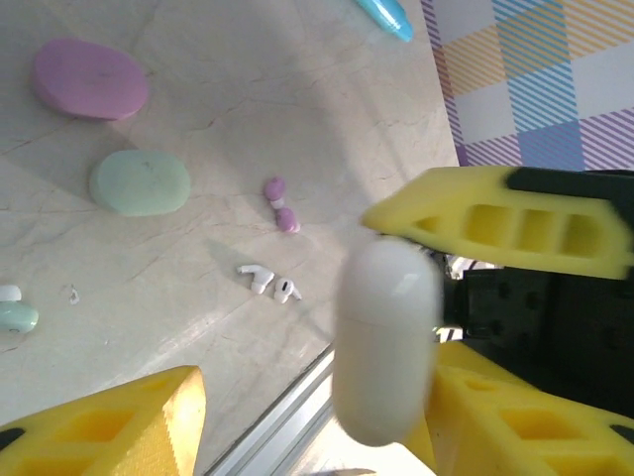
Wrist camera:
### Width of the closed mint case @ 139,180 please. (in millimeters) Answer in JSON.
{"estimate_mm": 41}

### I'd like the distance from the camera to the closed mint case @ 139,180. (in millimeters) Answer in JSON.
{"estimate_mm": 237}

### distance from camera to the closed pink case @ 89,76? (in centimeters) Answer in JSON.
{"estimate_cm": 22.1}

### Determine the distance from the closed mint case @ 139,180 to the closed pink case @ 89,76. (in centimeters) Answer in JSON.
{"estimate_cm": 6.3}

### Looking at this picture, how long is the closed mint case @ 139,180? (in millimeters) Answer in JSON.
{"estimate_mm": 60}

